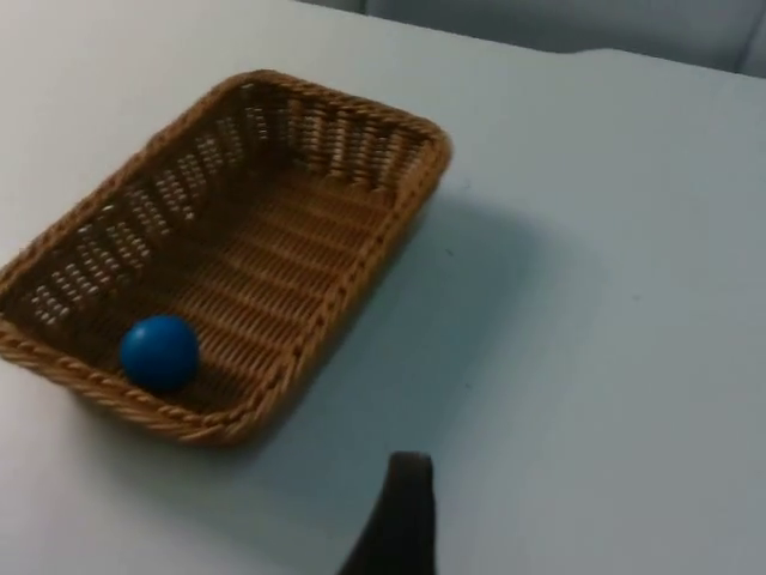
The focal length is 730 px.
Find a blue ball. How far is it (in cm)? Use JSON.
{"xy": [160, 347], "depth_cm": 42.4}
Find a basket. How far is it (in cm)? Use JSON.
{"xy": [256, 218], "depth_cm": 55.4}
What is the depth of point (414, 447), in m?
0.438
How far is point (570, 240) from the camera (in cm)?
55.7
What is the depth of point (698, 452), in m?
0.438
